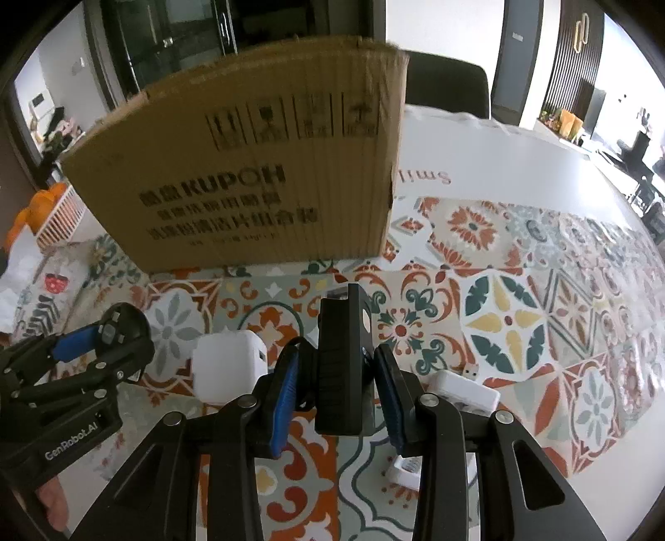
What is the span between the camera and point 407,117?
0.364m

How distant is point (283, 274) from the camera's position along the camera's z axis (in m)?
0.200

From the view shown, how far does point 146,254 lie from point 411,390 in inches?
8.96

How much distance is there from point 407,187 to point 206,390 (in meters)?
0.258

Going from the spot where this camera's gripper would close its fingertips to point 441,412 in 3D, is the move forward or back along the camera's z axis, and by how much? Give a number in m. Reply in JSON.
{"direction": "back", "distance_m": 0.063}

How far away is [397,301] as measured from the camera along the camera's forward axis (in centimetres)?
18.3

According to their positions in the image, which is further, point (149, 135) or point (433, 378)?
point (433, 378)

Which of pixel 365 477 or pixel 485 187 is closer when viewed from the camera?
pixel 365 477

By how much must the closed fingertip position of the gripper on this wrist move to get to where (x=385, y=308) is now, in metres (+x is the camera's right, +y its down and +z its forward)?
(0.034, -0.021, 0.051)

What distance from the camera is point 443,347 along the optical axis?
0.163 m

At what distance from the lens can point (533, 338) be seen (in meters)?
0.158

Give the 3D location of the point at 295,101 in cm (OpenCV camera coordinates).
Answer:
(-1.8, -8.2, 9.1)

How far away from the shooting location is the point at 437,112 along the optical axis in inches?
15.01

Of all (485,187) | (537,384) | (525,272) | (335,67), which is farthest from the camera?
(485,187)

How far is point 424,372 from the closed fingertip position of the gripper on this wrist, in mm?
65

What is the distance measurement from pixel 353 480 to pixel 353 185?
17.3 cm

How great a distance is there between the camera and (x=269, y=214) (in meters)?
0.154

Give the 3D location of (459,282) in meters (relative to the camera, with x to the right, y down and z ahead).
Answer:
(0.099, -0.004, 0.189)

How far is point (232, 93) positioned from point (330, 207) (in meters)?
0.089

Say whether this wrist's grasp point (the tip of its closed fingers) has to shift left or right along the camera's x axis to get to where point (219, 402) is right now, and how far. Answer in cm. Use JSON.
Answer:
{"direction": "left", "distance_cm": 6.9}

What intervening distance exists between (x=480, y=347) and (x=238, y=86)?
212 mm

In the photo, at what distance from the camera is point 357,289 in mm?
119

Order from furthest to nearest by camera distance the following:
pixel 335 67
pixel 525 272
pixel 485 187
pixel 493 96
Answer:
pixel 493 96 > pixel 485 187 > pixel 525 272 > pixel 335 67

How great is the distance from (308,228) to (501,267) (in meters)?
0.170

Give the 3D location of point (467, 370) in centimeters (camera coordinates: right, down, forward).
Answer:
(8.8, 5.6, 15.0)

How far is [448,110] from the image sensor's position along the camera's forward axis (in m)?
0.497

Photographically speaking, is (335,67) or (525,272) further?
(525,272)
